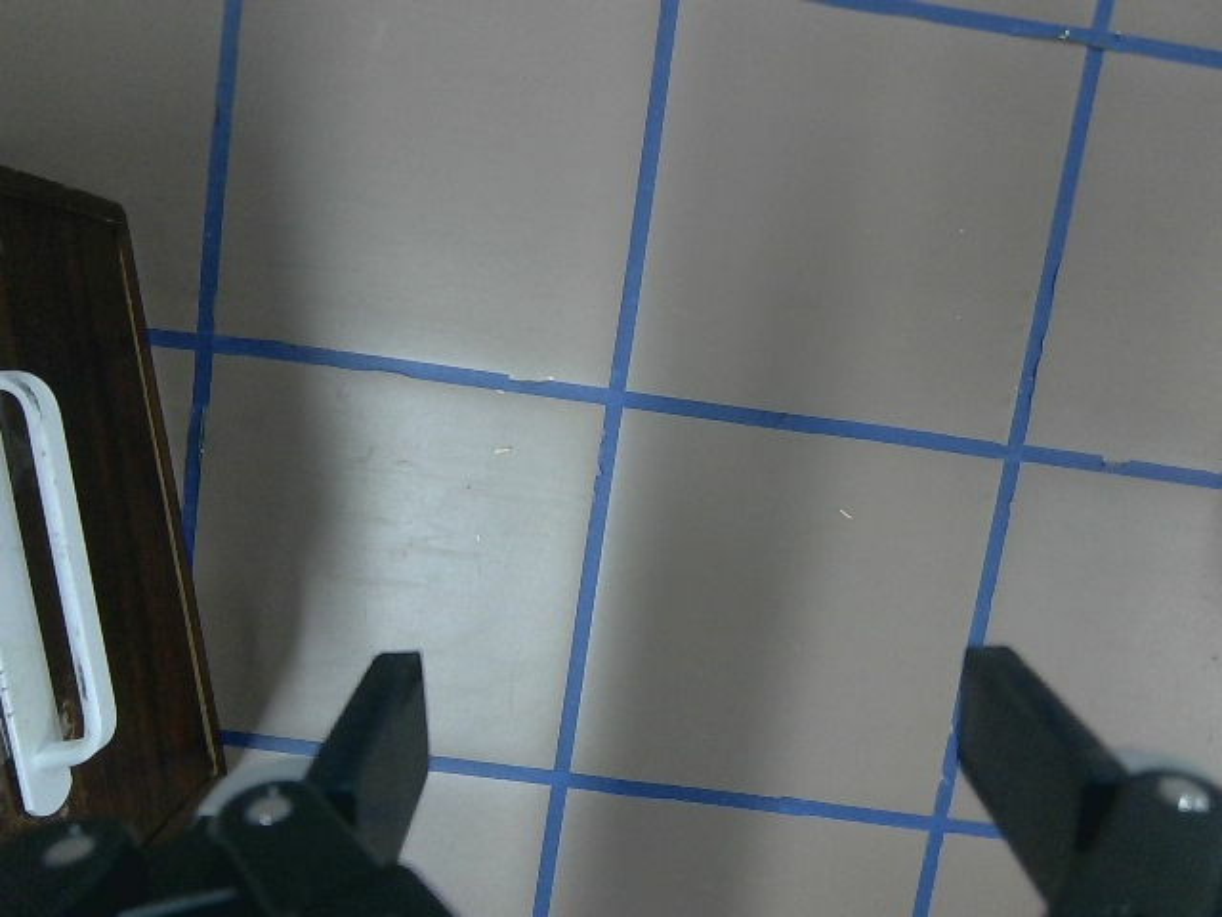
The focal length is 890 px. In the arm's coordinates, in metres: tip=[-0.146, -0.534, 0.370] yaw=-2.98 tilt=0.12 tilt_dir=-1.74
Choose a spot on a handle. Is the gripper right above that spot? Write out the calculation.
Handle: at (44, 755)
Spot straight below the gripper: (636, 463)
Offset right in the image ≈ -0.247 m
Offset up in the image ≈ -0.099 m
Image right, in the arm's axes = (cos(yaw), sin(yaw)) = (cos(-2.98), sin(-2.98)) = (-0.987, -0.161)
Image up, in the arm's axes = (-sin(yaw), cos(yaw)) = (0.161, -0.987)
Move = offset right · image right + offset up · image up = -0.247 · (-0.987, -0.161) + (-0.099) · (0.161, -0.987) = (0.228, 0.137) m
Target = tip + move = (-0.146, -0.534) + (0.228, 0.137) = (0.082, -0.397) m
Length of the move = √(0.228² + 0.137²) = 0.266 m
Lined up (within 0.02 m)? 0.266 ≥ 0.02, so no
